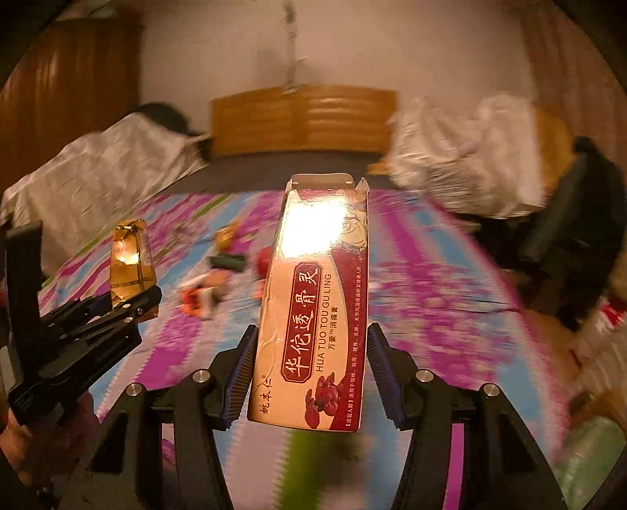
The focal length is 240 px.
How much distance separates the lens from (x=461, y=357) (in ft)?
1.007

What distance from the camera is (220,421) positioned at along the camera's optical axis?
0.205 ft

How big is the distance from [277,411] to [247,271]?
1.470 ft

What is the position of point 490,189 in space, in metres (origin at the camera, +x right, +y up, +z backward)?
(0.947, 0.417, -0.980)

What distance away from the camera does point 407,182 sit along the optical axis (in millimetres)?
1028

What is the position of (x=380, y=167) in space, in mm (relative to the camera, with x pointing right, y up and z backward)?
(385, 565, -1247)

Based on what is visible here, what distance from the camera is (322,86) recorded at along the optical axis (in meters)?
1.461

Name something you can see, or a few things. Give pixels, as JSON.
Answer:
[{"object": "dark chair", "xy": [568, 228]}]

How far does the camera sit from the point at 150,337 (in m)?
0.349

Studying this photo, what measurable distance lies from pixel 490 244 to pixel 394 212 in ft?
3.110

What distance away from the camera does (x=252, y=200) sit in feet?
2.956

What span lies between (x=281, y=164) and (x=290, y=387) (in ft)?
4.792

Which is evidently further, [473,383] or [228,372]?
[473,383]

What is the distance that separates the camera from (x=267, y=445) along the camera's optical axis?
22.3 centimetres

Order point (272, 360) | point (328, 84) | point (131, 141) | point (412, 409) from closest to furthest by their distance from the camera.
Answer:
point (412, 409) < point (272, 360) < point (131, 141) < point (328, 84)

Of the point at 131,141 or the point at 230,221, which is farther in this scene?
the point at 131,141

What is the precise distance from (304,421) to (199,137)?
200.9 centimetres

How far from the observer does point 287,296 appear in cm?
12.3
